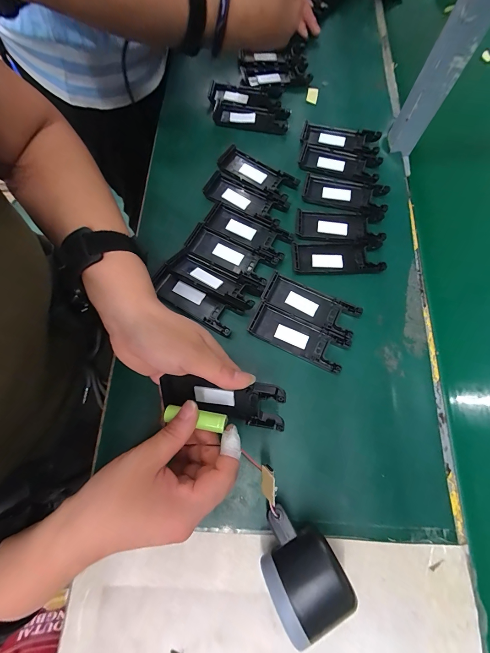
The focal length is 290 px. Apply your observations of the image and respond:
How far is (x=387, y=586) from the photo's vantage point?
0.807 ft

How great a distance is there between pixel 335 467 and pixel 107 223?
30.2 cm

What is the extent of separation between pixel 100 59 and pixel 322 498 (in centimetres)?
61.1

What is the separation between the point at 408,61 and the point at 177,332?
92.2 centimetres

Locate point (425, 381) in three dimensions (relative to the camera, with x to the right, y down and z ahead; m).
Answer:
(0.192, 0.058, 0.310)

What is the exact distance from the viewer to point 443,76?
12.29 inches

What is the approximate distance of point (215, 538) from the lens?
259mm

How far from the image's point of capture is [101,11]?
28.2 centimetres

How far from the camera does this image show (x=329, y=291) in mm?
325

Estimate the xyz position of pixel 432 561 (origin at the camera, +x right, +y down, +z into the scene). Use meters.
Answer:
(0.164, 0.205, 0.254)

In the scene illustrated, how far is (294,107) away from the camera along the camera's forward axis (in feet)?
1.382

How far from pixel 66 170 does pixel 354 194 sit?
316 millimetres

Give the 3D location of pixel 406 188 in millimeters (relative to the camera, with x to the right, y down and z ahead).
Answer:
(217, -185, 391)

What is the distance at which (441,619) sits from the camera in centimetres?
24.0

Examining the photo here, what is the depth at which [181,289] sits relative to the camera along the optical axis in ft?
1.067

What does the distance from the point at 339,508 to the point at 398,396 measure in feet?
0.400

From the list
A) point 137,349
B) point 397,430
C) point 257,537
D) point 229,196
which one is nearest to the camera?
point 137,349

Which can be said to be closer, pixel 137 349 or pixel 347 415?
pixel 137 349

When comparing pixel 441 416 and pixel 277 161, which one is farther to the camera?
pixel 277 161

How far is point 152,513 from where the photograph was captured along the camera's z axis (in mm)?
175

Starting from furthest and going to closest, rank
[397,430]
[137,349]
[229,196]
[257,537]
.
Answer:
[229,196]
[397,430]
[257,537]
[137,349]

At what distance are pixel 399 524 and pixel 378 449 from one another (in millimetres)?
63

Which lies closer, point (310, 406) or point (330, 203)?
point (310, 406)
